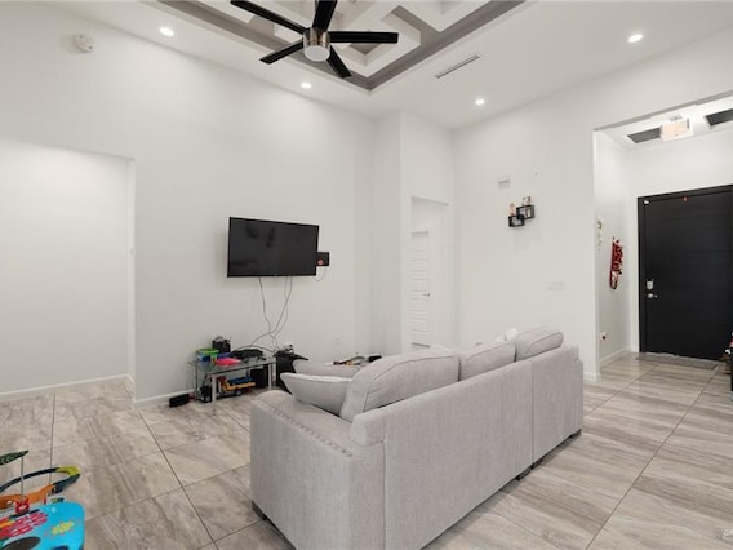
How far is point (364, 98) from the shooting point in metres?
5.00

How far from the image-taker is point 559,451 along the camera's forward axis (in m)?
2.61

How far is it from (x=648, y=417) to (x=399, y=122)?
14.7ft

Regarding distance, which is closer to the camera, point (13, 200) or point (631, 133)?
point (13, 200)

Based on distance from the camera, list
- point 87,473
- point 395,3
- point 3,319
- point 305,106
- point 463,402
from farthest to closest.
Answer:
point 305,106 > point 3,319 > point 395,3 > point 87,473 > point 463,402

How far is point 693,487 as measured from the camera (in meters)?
2.13

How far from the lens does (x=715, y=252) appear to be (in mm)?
4945

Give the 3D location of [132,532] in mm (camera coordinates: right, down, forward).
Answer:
(-1170, 1290, 1934)

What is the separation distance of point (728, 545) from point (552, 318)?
3.15 m

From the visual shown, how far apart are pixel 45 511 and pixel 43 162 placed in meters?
4.12

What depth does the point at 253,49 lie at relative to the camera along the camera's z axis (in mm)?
3925

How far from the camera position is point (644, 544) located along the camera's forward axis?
170cm

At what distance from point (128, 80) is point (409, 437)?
4097mm

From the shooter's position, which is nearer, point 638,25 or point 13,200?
point 638,25

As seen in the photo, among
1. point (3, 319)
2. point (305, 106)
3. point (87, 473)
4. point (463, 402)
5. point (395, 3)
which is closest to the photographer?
point (463, 402)

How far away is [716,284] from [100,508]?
7001 millimetres

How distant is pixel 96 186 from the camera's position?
177 inches

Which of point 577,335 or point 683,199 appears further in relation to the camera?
point 683,199

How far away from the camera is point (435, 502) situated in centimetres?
169

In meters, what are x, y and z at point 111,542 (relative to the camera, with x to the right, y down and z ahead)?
(-1.23, 1.29, 1.87)

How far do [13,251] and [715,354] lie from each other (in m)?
8.63

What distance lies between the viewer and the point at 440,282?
6072 millimetres

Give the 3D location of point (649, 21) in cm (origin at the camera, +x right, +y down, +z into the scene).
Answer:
(262, -235, 333)
